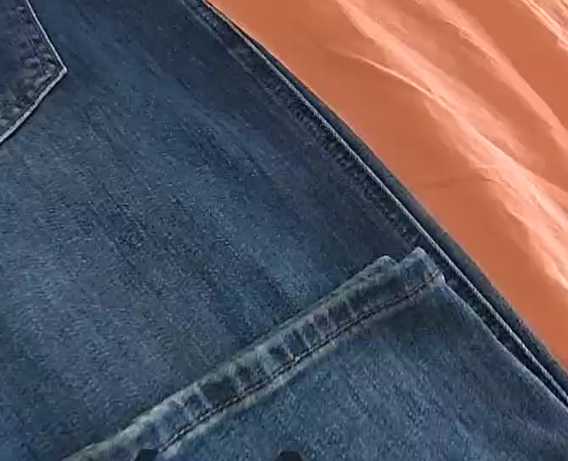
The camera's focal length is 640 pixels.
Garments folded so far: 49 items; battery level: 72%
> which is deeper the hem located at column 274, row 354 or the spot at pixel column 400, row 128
Between the hem located at column 274, row 354 and the spot at pixel column 400, row 128, the greater distance from the camera belongs to the spot at pixel column 400, row 128.
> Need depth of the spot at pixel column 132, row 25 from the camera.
The camera is separated from the spot at pixel column 132, row 25 by 319 mm.
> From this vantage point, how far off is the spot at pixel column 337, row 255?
The z-distance from the camera to the spot at pixel column 337, row 255 is 284 mm.
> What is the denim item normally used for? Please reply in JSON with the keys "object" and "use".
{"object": "jeans", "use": "worn to cover the legs"}
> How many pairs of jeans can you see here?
One pair
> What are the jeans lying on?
An orange, wrinkled surface
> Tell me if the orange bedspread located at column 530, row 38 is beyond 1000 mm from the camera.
nope
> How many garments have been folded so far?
So far, 49 items have been folded.
